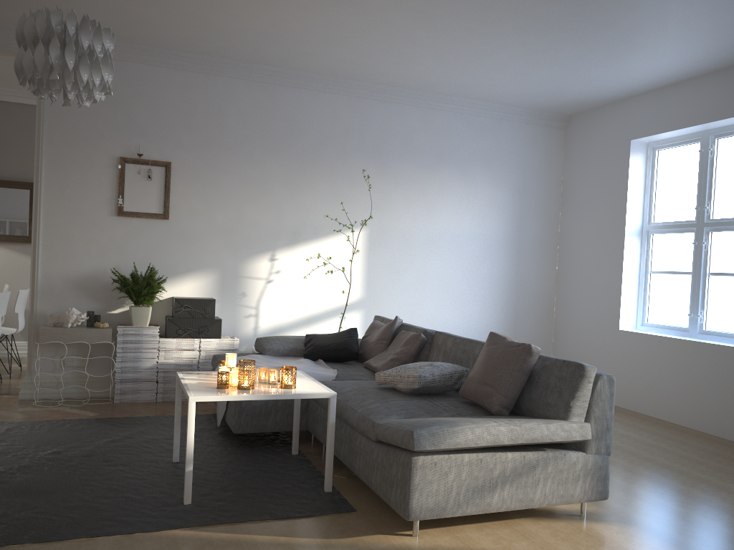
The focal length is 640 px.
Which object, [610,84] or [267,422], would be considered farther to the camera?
[610,84]

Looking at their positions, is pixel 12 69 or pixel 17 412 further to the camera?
pixel 12 69

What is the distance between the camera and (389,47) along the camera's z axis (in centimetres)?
475

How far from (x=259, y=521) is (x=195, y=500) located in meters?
0.39

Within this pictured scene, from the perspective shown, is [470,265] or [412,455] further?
[470,265]

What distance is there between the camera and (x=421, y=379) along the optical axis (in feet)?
11.2

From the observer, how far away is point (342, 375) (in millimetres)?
4182

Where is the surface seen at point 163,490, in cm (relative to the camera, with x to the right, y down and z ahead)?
(-99, 100, 309)

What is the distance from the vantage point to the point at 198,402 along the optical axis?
16.5 feet

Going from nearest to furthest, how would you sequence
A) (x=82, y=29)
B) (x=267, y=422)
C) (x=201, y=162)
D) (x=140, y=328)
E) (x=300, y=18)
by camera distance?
(x=82, y=29) < (x=267, y=422) < (x=300, y=18) < (x=140, y=328) < (x=201, y=162)

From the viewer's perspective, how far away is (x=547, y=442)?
2807mm

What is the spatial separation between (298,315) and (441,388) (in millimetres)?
2355

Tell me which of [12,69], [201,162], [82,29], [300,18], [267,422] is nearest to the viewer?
[82,29]

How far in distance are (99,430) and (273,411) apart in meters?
1.16

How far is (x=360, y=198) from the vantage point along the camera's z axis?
19.0 ft

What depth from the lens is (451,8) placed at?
3.99m

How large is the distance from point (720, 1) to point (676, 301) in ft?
8.57

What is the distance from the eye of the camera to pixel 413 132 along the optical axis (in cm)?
596

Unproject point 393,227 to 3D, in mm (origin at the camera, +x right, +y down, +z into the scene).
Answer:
(251, -538, 5923)

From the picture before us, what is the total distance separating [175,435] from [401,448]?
1.44 meters

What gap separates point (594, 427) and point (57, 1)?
13.8ft

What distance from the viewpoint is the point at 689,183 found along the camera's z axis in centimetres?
541

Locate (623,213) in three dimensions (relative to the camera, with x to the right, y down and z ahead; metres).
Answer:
(2.33, -0.65, 5.77)
